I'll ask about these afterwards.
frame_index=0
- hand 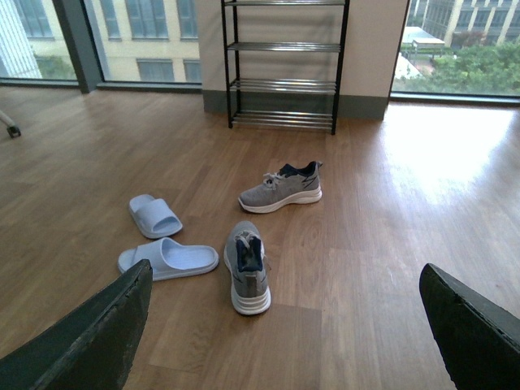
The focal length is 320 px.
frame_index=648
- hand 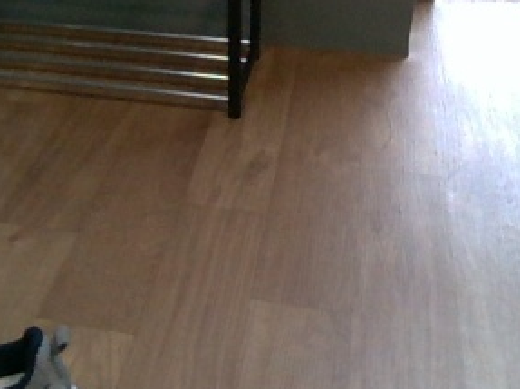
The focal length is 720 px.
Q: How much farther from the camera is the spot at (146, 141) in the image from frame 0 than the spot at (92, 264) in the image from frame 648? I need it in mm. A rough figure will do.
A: 653 mm
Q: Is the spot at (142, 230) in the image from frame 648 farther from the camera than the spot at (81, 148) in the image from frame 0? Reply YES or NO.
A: NO
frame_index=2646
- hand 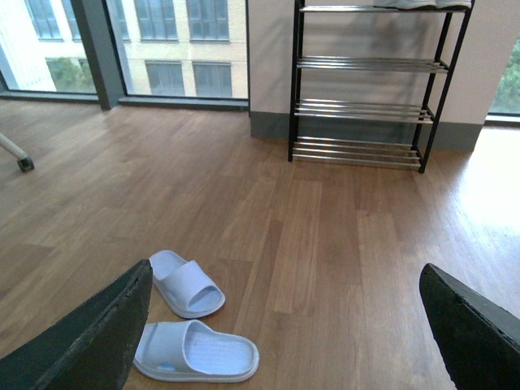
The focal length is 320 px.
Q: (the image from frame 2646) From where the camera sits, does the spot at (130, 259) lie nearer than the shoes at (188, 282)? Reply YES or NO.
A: NO
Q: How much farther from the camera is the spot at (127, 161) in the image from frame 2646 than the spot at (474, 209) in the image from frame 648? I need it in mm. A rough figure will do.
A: 369 mm
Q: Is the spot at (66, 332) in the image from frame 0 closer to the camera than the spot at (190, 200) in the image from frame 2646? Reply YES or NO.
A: YES
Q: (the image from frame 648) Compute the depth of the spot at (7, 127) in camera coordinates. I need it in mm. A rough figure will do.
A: Around 1030 mm
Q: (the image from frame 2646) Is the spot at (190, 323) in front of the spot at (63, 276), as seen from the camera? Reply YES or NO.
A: YES
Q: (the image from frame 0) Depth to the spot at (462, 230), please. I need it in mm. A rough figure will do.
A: Around 917 mm
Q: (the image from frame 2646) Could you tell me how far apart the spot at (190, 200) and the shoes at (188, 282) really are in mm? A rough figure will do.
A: Around 411 mm
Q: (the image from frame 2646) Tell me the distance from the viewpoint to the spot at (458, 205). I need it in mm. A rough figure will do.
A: Around 995 mm
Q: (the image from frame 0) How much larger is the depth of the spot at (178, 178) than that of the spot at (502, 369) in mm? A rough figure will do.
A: Around 1117 mm
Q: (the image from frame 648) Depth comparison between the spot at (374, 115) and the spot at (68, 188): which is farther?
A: The spot at (374, 115)
